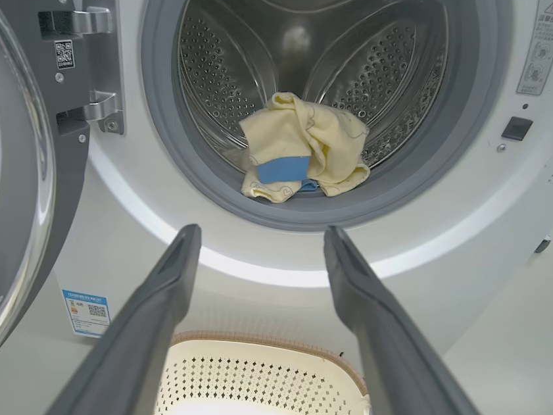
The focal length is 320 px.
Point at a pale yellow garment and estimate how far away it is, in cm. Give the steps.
Location: (294, 128)
Edges: (247, 148), (362, 146)
Size in the image = √((362 - 247)² + (148 - 146)²) = 115 px
Physical size ≈ 14.6 cm
Depth = focal length · physical size / size in the image = 320 · 14.6 / 115 = 40.6 cm
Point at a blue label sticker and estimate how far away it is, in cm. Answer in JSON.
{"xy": [87, 306], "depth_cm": 47.8}
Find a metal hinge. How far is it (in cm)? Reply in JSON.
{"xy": [93, 23], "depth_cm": 25.9}
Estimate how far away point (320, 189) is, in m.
0.44
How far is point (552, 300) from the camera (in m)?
0.84
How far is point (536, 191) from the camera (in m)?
0.32
